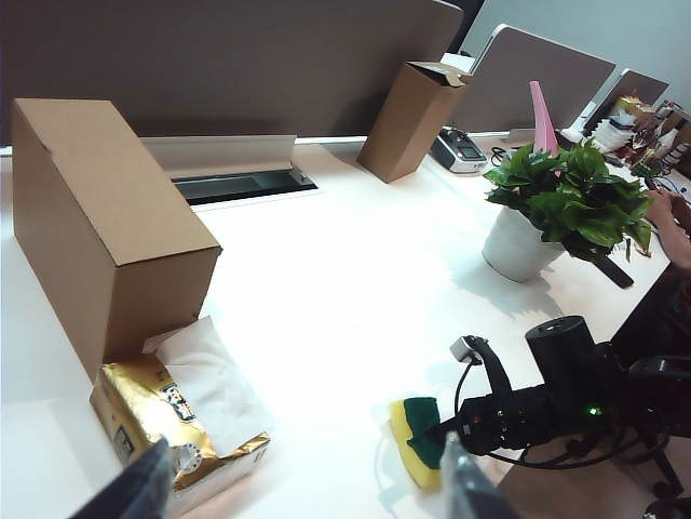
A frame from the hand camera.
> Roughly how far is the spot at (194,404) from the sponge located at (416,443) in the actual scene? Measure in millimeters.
Somewhere around 261 mm.
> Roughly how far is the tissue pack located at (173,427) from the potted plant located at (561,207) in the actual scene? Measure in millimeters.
Somewhere around 712 mm.
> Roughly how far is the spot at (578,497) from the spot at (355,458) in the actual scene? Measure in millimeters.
Somewhere around 1606 mm.
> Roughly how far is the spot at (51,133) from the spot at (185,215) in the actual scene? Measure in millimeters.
Somewhere around 145 mm.
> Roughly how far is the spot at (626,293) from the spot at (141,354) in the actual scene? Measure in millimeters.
Somewhere around 1166 mm.
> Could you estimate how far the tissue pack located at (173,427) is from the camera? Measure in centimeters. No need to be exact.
Roughly 41 cm.
